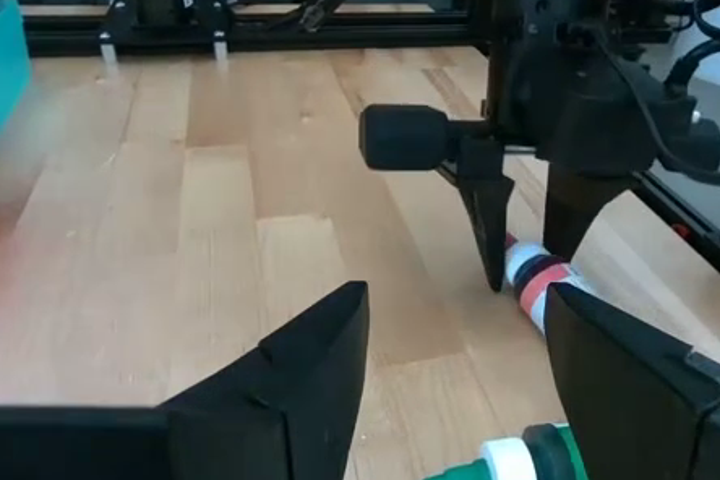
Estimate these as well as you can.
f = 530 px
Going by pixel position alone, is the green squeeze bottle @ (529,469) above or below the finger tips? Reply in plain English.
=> In the image, the green squeeze bottle @ (529,469) is below the finger tips.
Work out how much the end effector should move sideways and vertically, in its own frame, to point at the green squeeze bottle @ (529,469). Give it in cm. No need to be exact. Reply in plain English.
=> To line the gripper up with the green squeeze bottle @ (529,469) in its own frame, it should move 3 centimeters right and 10 centimeters down.
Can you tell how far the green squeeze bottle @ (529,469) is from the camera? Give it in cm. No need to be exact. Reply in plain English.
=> The green squeeze bottle @ (529,469) sits 19 centimeters from the camera.
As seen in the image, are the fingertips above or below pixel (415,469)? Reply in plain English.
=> In the image, the fingertips are above pixel (415,469).
